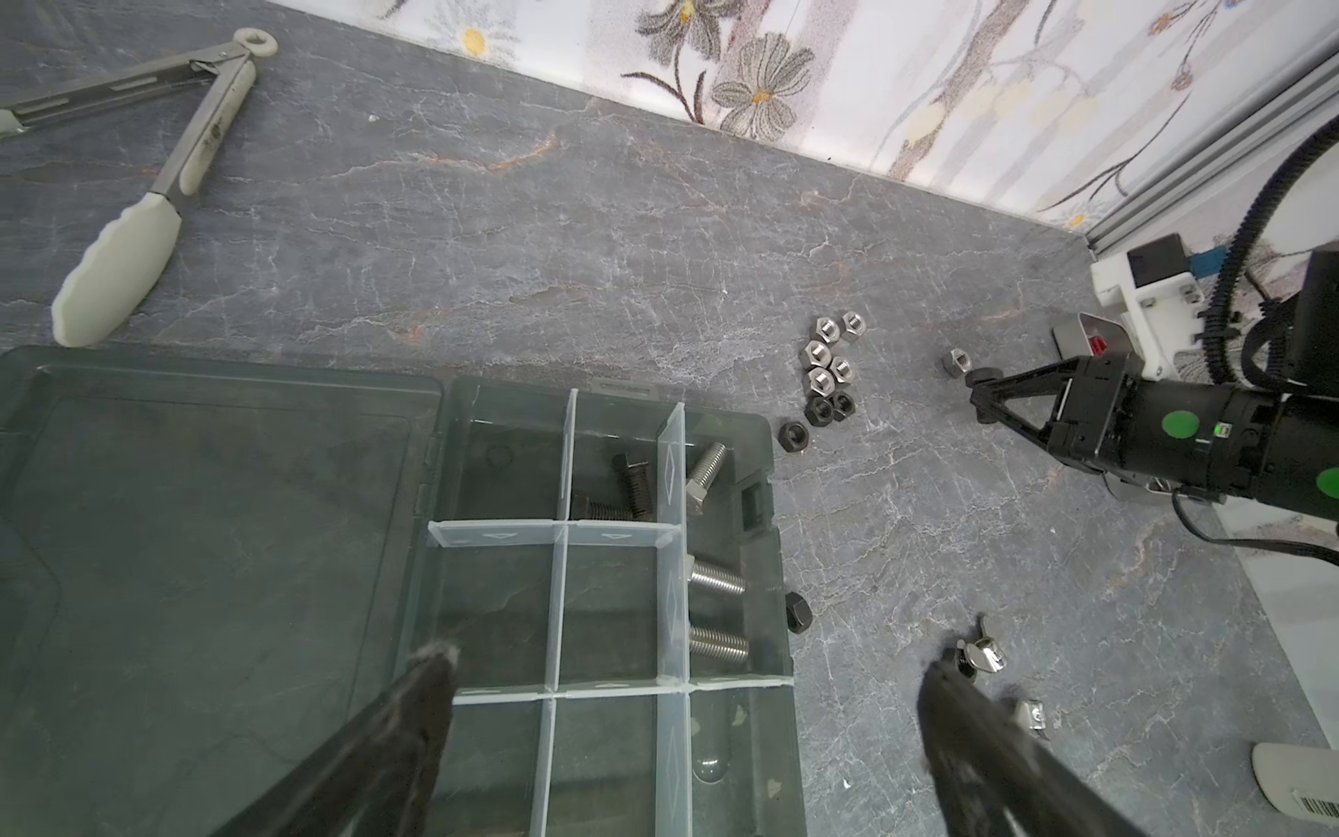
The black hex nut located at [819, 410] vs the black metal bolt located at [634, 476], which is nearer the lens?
The nearer one is the black metal bolt.
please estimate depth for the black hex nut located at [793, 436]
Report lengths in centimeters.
37.5 cm, roughly.
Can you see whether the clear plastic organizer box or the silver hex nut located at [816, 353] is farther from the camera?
The farther one is the silver hex nut.
